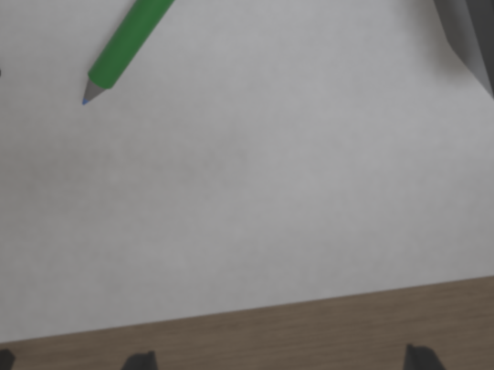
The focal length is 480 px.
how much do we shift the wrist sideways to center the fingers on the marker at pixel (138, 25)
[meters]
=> Close to 0.057 m left.
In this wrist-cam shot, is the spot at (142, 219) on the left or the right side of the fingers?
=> Left, that's it.
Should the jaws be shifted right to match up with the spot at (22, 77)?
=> No.
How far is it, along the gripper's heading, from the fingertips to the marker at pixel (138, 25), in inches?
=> 5.5 in in the pointing direction.
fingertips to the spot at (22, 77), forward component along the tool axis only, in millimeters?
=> The spot at (22, 77) is 152 mm ahead.
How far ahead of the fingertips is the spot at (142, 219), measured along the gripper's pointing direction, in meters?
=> Approx. 0.175 m.
